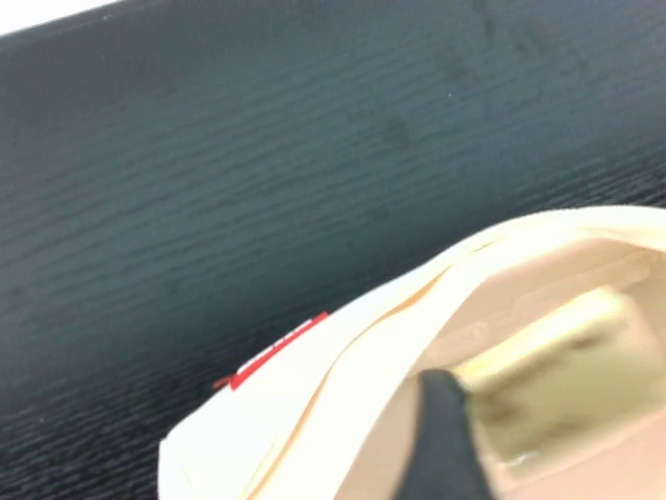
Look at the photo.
<question>Quick one: depth of pixel column 60, row 417? (in inches)</question>
<answer>It's roughly 8.8 in from the lens.</answer>
<question>Quick one: depth of pixel column 571, row 30? (in inches)</question>
<answer>It's roughly 11.3 in from the lens.</answer>
<question>Quick one: depth of pixel column 169, row 370? (in inches)</question>
<answer>It's roughly 9.1 in from the lens.</answer>
